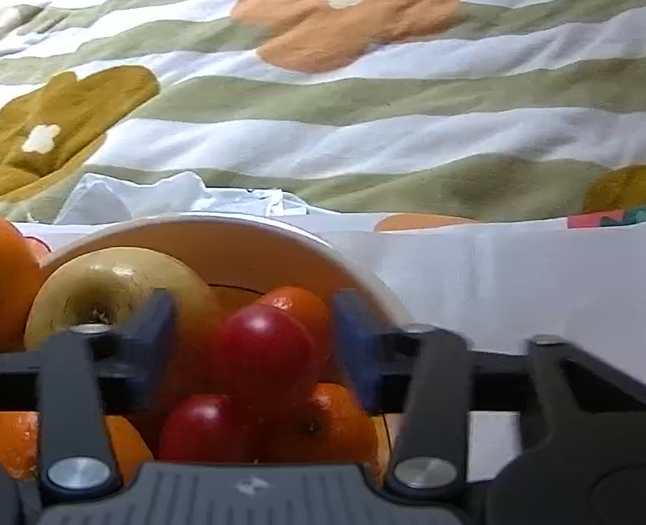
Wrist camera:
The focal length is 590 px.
the depth at the cream bowl located at (306,239)?
21.8 centimetres.
Given the small orange located at (326,424) and the spot at (368,57), return the one farther from the camera.
The spot at (368,57).
Estimate how far from the lens the red apple located at (262,357) is.
14.7 centimetres.
Please tell me the depth of the spot at (480,204) as seen from the camera.
47.8 centimetres.
